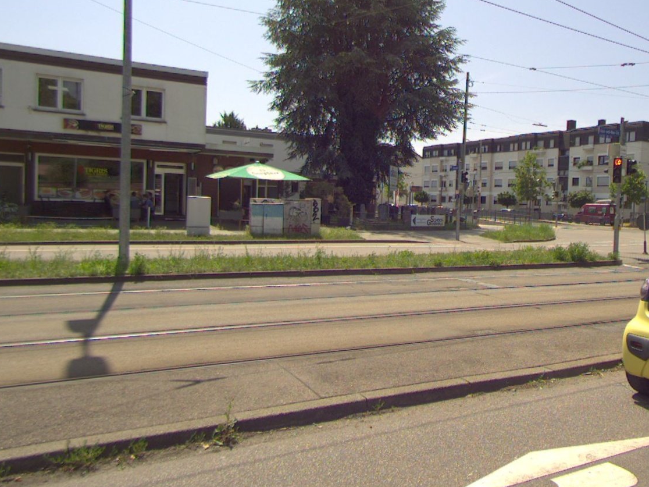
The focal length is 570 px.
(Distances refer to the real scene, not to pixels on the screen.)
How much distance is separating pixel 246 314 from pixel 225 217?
22.5 m

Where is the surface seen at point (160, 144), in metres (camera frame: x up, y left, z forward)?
(4.33, 7.28, 26.88)

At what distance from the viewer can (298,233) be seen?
2312 centimetres

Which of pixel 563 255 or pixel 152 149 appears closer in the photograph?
pixel 563 255

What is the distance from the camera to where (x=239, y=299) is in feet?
27.8

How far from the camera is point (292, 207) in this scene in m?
23.5

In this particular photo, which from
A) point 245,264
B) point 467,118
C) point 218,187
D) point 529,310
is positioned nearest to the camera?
point 529,310

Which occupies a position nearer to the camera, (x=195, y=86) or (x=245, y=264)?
(x=245, y=264)

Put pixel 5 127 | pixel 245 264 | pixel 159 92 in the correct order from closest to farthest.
pixel 245 264 < pixel 5 127 < pixel 159 92

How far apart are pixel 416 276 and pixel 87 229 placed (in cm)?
1333

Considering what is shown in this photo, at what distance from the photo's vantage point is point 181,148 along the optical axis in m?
29.4

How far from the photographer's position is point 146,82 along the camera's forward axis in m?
26.7

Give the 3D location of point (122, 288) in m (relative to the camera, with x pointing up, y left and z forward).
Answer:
(-0.66, 3.08, 9.35)

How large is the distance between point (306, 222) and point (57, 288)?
15.0 m

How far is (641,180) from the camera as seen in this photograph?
59.3 metres

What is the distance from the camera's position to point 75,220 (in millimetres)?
24823

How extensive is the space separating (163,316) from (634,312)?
5.30m

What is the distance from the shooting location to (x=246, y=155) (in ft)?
111

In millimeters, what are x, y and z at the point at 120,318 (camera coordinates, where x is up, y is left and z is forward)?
(-845, 2378, 7176)

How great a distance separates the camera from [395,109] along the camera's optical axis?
35837 mm

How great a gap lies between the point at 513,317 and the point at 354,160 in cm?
3157

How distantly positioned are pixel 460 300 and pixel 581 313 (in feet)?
5.90

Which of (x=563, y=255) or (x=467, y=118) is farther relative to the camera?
(x=467, y=118)
